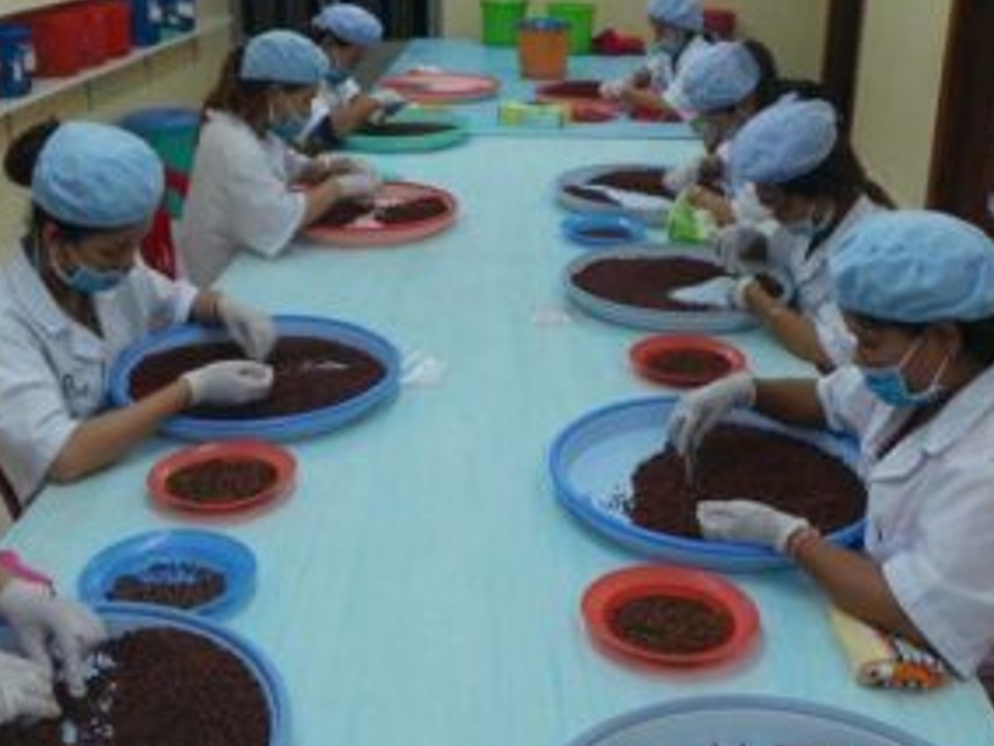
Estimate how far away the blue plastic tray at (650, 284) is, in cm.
214.6
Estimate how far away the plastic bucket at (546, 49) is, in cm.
481.6
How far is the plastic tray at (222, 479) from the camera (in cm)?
158.5
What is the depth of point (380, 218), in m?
2.643
